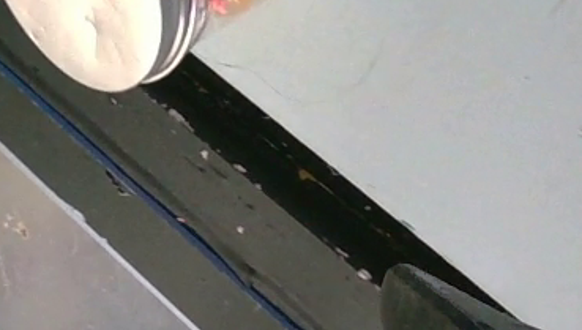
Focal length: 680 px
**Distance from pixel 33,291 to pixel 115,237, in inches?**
That's roughly 6.2 in.

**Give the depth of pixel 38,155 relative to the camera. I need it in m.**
I'd estimate 0.372 m.

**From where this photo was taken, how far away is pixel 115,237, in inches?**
Pixel 115,237 sits about 14.5 in away.

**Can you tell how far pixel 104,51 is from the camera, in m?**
Roughly 0.195 m from the viewpoint.

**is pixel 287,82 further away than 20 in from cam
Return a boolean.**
False

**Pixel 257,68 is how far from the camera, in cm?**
I'd say 25.8 cm.

